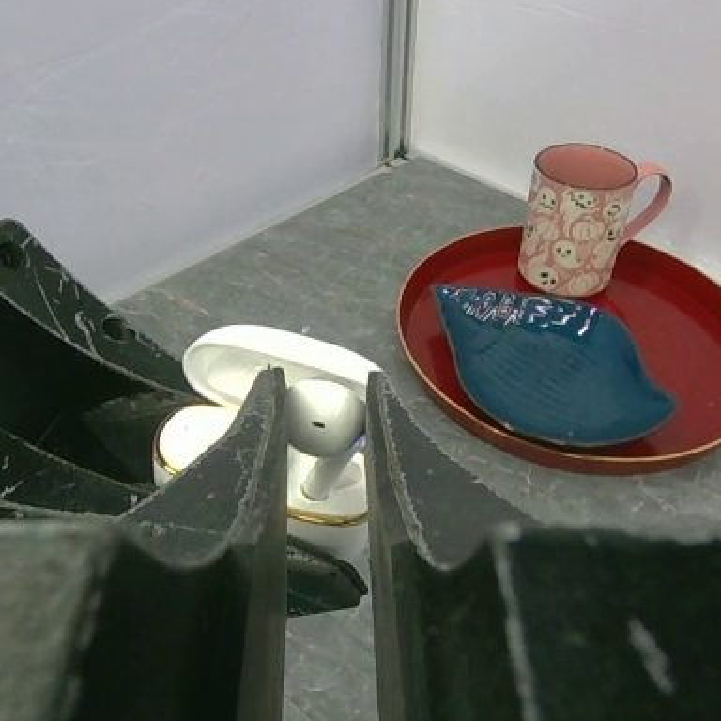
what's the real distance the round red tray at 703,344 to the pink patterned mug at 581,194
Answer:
17.2cm.
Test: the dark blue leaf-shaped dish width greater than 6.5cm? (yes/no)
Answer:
Yes.
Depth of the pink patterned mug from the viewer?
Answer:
60.5cm.
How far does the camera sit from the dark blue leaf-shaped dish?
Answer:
57.9cm.
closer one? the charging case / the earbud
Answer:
The earbud.
